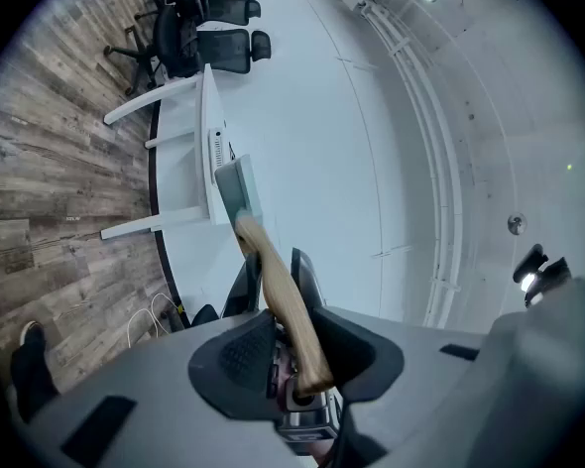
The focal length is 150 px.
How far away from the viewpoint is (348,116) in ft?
4.320

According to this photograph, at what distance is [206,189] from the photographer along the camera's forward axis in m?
0.568

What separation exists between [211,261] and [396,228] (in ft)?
6.383

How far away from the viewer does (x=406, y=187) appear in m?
1.546

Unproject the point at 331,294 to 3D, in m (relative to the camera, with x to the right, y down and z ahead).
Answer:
(0.402, 0.621, 1.444)

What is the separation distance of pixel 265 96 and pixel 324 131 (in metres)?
0.670

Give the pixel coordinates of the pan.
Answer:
(235,186)

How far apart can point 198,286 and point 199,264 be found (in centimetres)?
20.8

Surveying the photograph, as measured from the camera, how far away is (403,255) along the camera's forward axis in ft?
5.299

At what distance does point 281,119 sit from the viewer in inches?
46.58

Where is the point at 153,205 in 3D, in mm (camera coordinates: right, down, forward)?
(-1202, -250, 997)

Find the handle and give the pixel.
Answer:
(276, 272)

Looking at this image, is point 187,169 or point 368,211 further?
point 368,211

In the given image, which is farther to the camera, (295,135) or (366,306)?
(366,306)

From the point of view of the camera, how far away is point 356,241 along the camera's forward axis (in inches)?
56.78

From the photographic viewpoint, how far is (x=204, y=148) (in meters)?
0.546

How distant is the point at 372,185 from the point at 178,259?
1985 millimetres

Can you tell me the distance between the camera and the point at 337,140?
4.304ft

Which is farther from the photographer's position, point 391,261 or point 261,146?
point 391,261
